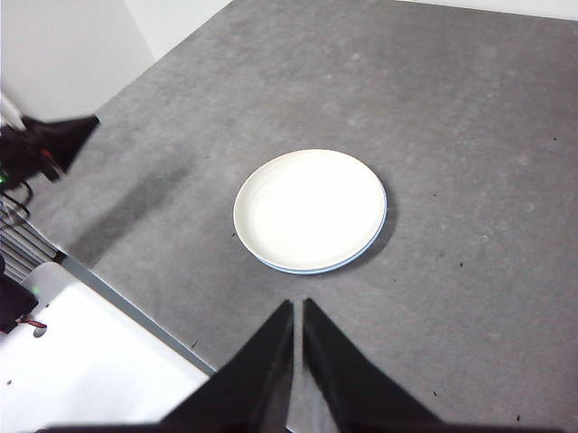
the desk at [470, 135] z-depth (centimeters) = 58.4
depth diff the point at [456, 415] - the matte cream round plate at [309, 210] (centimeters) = -16.7
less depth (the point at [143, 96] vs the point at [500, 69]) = point at [500, 69]
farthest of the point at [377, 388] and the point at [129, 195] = point at [129, 195]
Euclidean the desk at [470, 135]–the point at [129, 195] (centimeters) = 53.2
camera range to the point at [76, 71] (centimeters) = 136.7
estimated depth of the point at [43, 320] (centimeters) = 55.1
